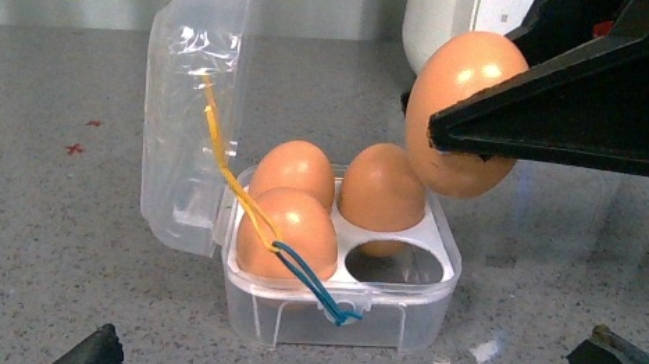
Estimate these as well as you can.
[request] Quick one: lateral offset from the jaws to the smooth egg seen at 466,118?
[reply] 3.9 centimeters right
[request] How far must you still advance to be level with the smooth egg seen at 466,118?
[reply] 7.5 centimeters
